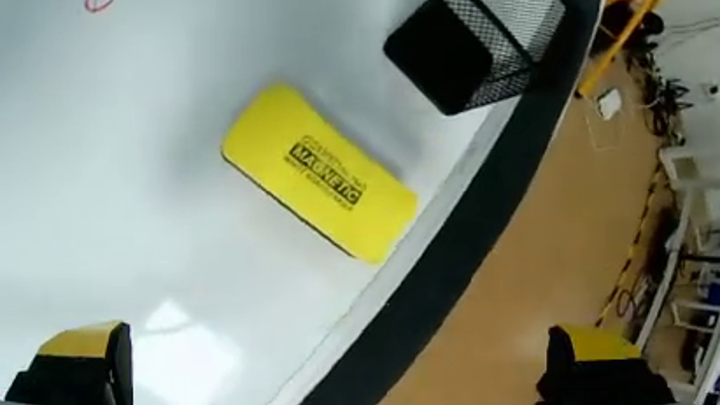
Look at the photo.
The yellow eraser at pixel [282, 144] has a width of 4.9 cm.
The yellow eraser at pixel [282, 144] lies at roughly 19.2 cm from the camera.
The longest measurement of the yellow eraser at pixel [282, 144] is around 11.0 cm.
